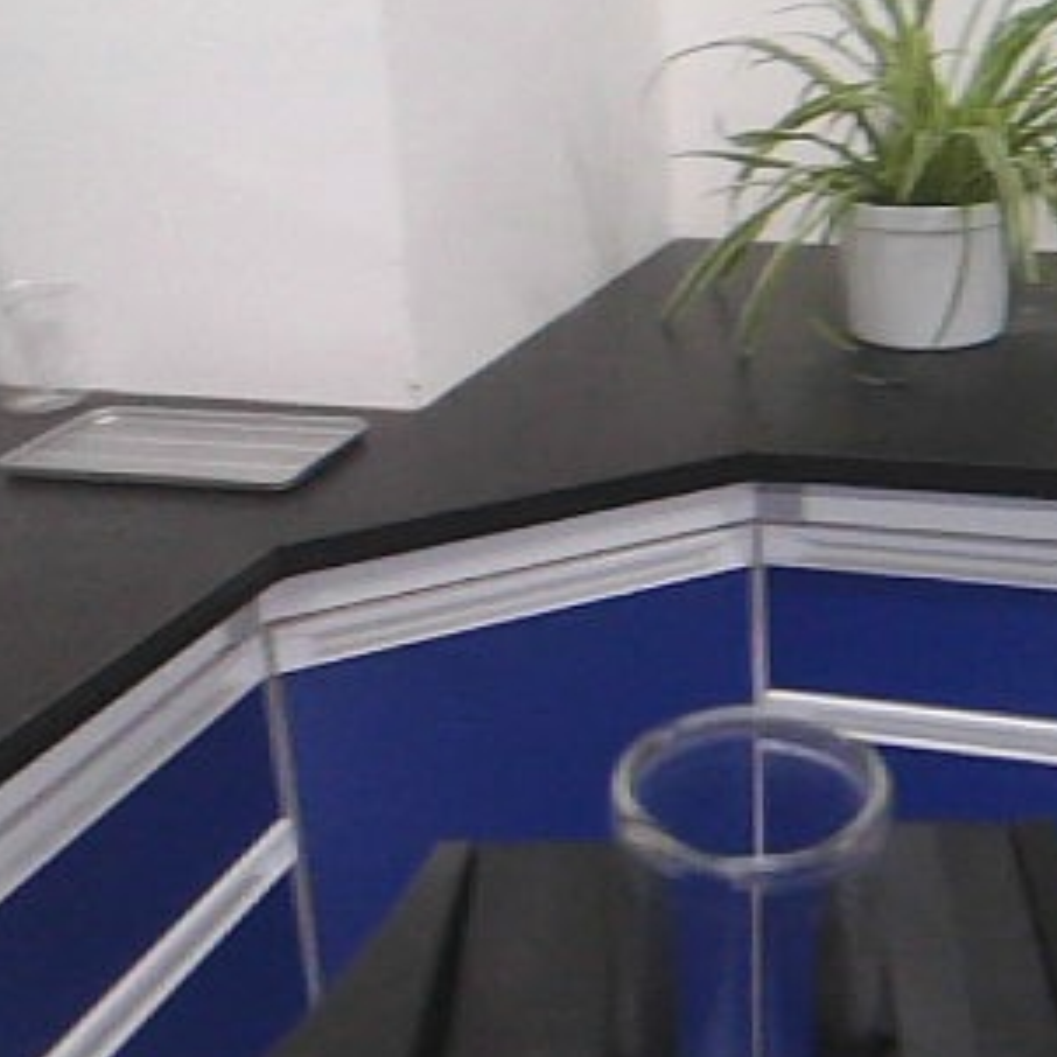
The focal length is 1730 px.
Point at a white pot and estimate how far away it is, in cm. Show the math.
Location: (925, 267)
Endpoints: (845, 279), (1006, 275)
Apparent span = √((1006 - 845)² + (279 - 275)²) = 161 px
Actual span ≈ 14.1 cm
Depth = focal length · actual span / apparent span = 1730 · 14.1 / 161 = 151.5 cm
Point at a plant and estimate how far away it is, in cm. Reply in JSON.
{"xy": [1020, 113], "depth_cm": 150.4}
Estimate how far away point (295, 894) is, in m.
1.238
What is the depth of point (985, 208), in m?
1.474
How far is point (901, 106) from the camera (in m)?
1.461
